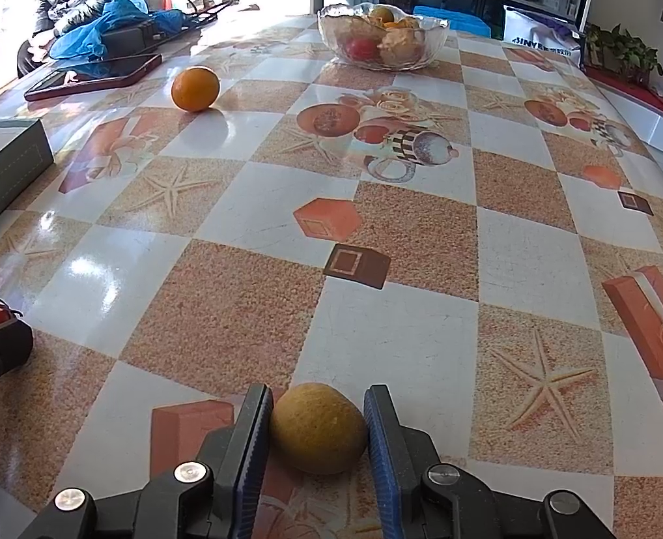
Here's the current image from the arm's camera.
the surface at (278, 207) → the surface at (618, 492) length: 19.0 centimeters
farther from camera (the surface at (581, 12) vs the surface at (242, 308)): The surface at (581, 12)
relative depth the surface at (355, 158) wrt the surface at (278, 207): 3.3 centimeters
front-most of the surface at (14, 70), the surface at (242, 190): The surface at (242, 190)
the surface at (618, 492) distance from viewpoint: 9.9 centimeters
